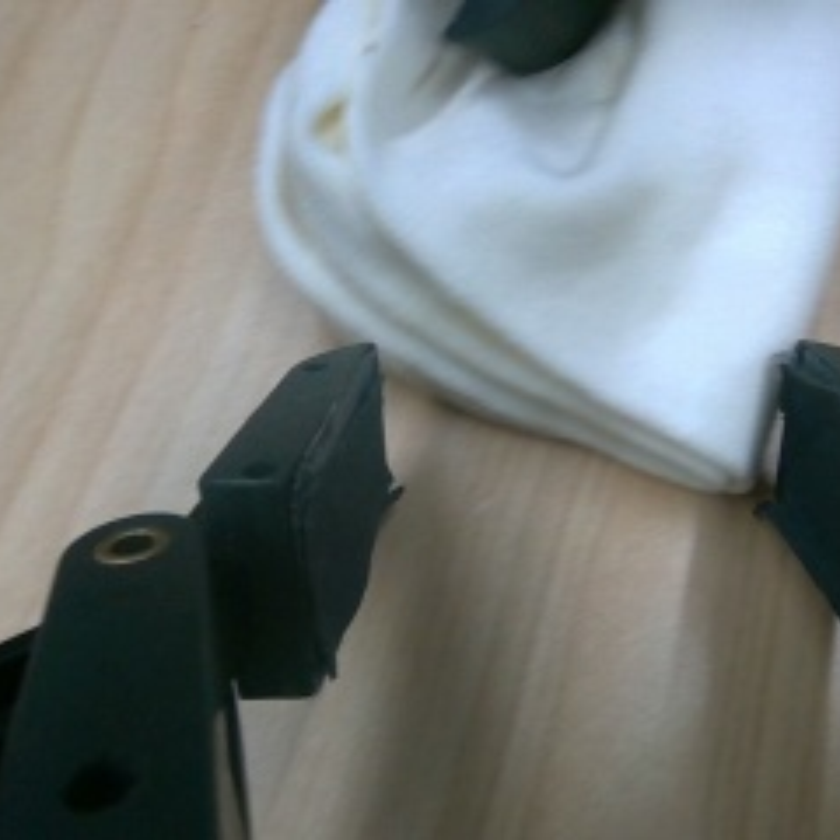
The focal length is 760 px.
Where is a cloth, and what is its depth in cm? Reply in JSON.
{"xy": [565, 225], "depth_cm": 8.8}
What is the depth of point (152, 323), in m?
0.12
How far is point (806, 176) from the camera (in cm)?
9.5
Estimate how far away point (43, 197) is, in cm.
13.1
